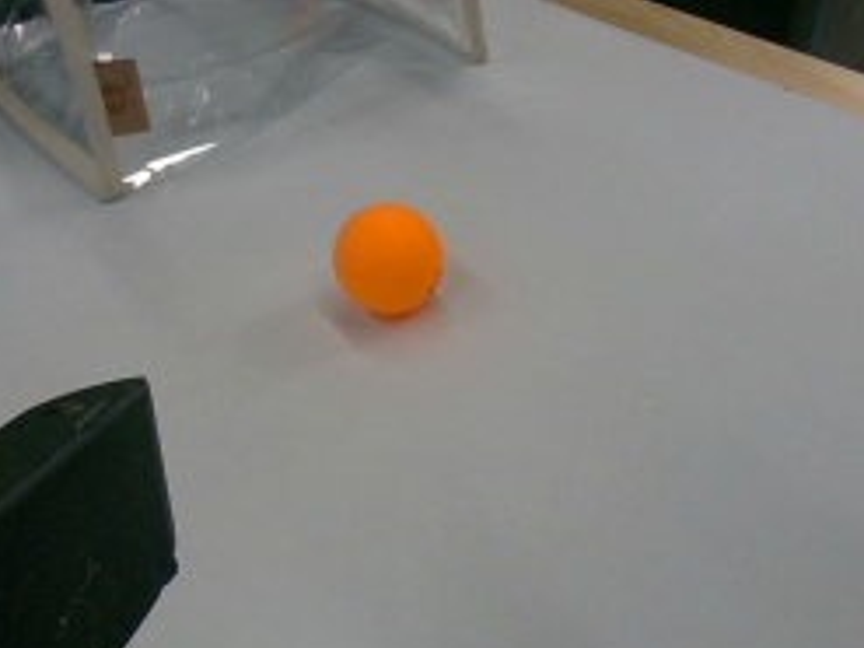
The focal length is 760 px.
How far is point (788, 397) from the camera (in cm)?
25.1
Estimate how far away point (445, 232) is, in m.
0.324
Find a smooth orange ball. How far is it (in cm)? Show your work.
Location: (390, 250)
Edge pixels: (388, 204), (388, 313)
Apparent span = 313 - 204 = 109 px
True span ≈ 3.8 cm
Depth = focal length · true span / apparent span = 760 · 3.8 / 109 = 26.5 cm
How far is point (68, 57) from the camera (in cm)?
31.3
